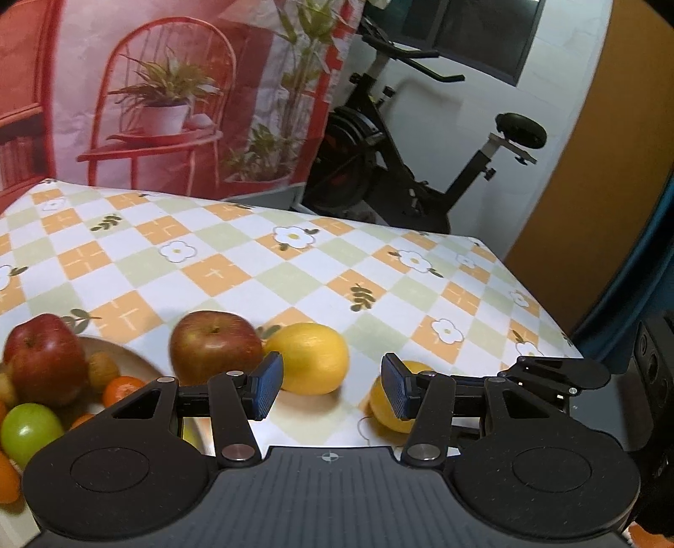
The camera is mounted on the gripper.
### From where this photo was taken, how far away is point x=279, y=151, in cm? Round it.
Depth: 110 cm.

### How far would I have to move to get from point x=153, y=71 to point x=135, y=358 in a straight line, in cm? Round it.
~73 cm

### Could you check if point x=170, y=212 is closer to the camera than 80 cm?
yes

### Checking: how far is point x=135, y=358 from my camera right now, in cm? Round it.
18 cm from the camera.

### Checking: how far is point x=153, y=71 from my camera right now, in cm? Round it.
I'd estimate 54 cm.

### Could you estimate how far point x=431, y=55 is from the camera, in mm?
Depth: 783 mm.

